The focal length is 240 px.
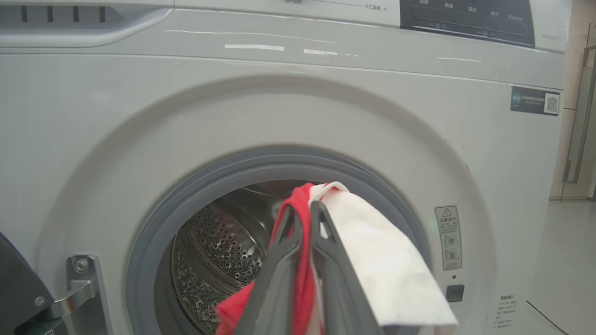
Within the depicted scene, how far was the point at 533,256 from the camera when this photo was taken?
224 mm

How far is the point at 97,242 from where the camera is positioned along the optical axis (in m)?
0.187

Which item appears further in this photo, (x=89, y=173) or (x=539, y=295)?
(x=539, y=295)

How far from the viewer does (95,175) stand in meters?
0.183

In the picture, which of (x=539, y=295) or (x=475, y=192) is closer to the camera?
(x=475, y=192)

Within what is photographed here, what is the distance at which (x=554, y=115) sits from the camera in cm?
21.1

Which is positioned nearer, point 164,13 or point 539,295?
point 164,13

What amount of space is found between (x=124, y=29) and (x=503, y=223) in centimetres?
34.8

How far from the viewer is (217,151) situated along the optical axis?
189 mm

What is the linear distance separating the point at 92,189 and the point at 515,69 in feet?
1.194

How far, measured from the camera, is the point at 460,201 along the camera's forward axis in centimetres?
21.7

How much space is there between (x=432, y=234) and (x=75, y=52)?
1.051 feet

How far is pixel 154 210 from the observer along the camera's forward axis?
0.192 m

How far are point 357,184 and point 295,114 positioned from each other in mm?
77

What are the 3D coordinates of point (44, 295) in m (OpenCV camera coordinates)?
(-0.194, 0.097, 0.168)

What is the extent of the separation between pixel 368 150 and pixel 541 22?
0.633 ft

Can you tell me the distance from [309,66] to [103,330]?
0.279 m

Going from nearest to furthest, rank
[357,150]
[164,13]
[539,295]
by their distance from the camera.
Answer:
[164,13]
[357,150]
[539,295]

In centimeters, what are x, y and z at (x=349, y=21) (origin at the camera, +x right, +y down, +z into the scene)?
(3.8, -10.6, 17.6)

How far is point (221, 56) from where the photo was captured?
16.8 centimetres

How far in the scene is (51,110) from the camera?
6.44 inches

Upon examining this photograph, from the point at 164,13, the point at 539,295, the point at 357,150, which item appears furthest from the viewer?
the point at 539,295

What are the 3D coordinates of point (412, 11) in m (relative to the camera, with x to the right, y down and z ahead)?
(0.087, -0.119, 0.182)
